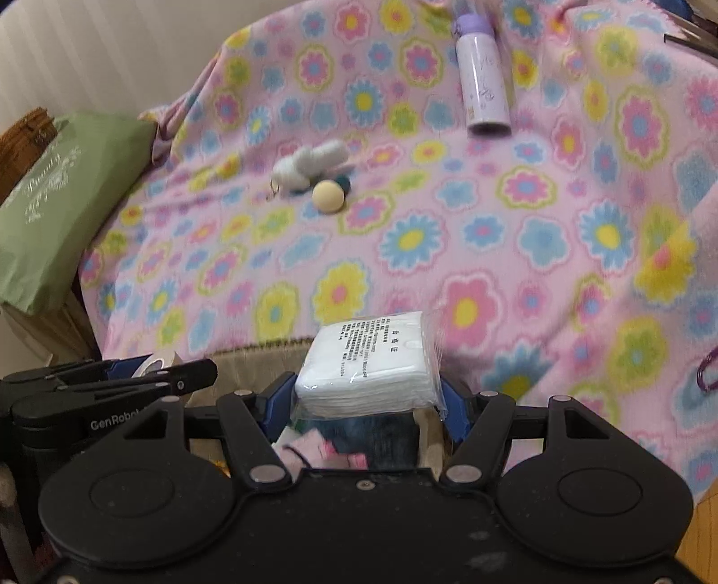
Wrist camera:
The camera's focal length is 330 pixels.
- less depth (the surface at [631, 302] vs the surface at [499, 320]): the surface at [631, 302]
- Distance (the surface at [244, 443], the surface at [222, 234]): 43.6 centimetres
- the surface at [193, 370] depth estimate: 16.7 centimetres
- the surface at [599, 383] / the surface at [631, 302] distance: 6.3 centimetres
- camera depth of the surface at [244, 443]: 6.6 centimetres
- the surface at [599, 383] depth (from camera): 19.5 centimetres
